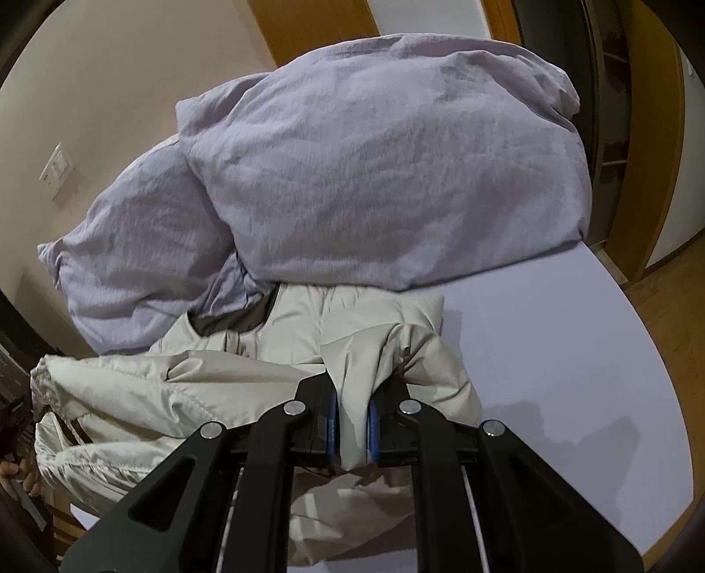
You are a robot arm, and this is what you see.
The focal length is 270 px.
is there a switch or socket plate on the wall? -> yes, there's a small white plate on the wall at the left.
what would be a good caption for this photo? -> a black gripper handles a pale garment in front of some soft bedding.
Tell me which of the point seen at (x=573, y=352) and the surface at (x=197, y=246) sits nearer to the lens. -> The point seen at (x=573, y=352).
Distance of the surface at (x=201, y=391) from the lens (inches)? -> 5.3 in.
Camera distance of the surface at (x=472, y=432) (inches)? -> 2.9 in.
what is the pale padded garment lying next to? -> it's lying next to the lavender pillow-like bundles, on a pale lavender surface.
